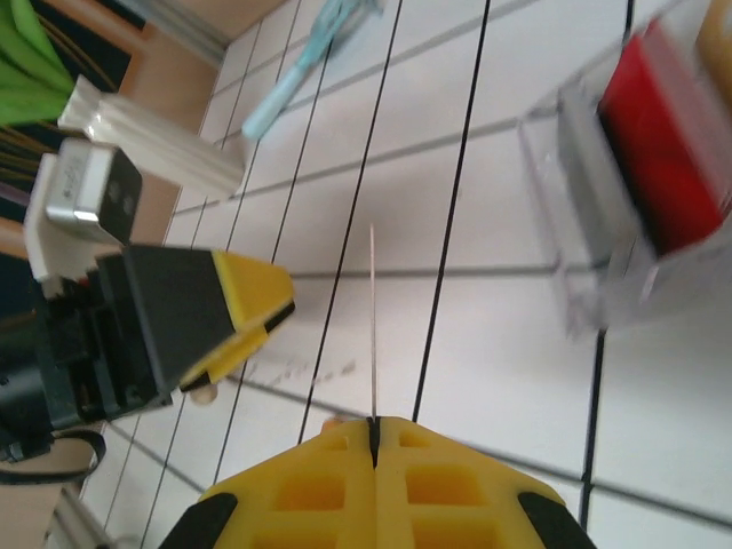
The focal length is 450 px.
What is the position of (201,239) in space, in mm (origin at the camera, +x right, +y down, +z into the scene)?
(-206, -50, 568)

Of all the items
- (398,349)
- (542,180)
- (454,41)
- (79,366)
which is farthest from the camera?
(454,41)

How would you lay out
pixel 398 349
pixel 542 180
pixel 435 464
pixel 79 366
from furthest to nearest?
pixel 398 349 → pixel 542 180 → pixel 79 366 → pixel 435 464

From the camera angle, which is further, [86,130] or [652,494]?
[86,130]

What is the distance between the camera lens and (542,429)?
0.719 ft

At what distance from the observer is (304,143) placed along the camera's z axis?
46.4cm

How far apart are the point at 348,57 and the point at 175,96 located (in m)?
0.428

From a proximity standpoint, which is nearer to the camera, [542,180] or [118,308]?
[118,308]

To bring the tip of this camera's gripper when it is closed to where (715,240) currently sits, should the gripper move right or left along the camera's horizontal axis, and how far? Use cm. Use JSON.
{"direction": "right", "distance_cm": 11.3}

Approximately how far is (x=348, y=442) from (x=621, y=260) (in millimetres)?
139

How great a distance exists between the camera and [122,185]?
22.4 centimetres

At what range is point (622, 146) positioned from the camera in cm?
19.0

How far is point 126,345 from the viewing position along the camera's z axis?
0.176 metres

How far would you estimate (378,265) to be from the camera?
0.333m

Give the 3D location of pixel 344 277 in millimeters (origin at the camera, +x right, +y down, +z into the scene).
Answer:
(-16, -2, 355)

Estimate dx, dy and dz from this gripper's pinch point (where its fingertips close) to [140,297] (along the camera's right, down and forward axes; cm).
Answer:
(-8.8, -2.7, 7.9)

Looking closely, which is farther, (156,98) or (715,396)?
(156,98)

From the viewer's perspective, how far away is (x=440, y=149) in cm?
32.5

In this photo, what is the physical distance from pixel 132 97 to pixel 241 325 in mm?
688

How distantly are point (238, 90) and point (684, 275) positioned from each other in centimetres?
61.3

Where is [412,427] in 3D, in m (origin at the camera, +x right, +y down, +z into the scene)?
(0.009, 0.028, 0.084)

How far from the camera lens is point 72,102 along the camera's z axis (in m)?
0.420

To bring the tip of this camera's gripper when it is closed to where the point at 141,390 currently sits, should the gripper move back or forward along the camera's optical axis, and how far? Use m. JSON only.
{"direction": "forward", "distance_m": 0.078}

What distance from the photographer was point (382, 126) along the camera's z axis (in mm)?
382

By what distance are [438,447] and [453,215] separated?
0.779 feet

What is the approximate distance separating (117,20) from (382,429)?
33.19 inches

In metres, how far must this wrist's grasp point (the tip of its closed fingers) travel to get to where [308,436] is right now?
0.253
